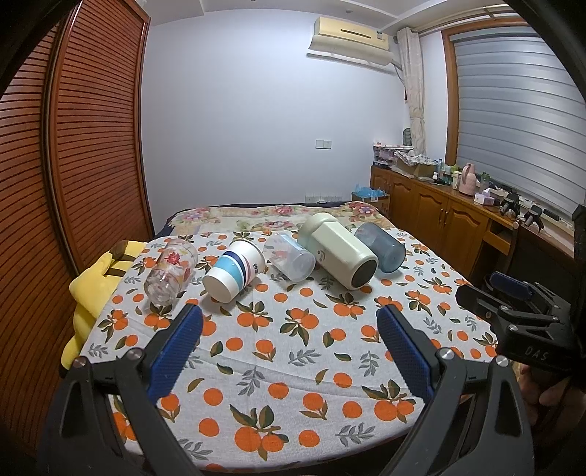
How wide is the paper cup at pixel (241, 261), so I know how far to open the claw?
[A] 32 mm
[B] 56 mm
[B]
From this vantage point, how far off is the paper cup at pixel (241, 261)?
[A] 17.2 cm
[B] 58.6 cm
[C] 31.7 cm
[C]
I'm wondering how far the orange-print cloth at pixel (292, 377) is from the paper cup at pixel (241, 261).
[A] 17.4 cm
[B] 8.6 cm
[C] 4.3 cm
[A]
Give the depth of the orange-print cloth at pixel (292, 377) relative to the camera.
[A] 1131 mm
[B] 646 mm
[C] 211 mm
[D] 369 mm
[C]
